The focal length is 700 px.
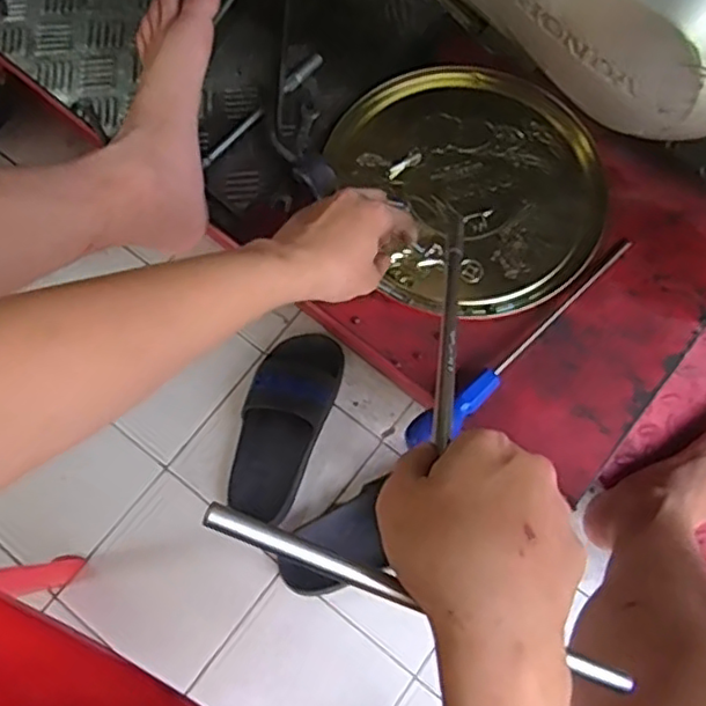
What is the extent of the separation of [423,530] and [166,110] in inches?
17.69

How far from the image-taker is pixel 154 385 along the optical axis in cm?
38.0

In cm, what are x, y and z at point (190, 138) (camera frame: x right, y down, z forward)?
(-14.0, -18.4, 60.3)

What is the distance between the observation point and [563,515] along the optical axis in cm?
29.8

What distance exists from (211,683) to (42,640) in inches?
14.41

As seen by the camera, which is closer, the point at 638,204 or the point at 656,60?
the point at 656,60

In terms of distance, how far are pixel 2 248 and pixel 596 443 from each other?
46.9 centimetres

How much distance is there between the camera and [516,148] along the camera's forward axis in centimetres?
67.7

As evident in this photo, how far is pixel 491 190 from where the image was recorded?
66.1 centimetres

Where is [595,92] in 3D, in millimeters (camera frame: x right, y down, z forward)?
(141, -152, 409)

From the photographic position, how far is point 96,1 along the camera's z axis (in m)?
0.750

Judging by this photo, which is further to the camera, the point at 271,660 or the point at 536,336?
the point at 271,660

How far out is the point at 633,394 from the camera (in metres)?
0.597

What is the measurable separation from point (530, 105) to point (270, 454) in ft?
1.635

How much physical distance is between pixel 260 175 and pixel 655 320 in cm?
38.3

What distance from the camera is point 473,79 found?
697 mm

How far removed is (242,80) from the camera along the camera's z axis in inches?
28.20

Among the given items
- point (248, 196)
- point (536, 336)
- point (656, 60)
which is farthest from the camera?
point (248, 196)

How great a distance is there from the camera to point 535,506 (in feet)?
0.933

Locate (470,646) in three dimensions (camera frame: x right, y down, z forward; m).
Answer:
(0.039, 0.098, 0.236)

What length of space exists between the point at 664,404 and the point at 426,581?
23.17 inches

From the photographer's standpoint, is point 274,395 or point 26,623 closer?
point 26,623

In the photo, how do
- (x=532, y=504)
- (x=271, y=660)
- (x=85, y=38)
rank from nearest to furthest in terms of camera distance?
(x=532, y=504), (x=85, y=38), (x=271, y=660)
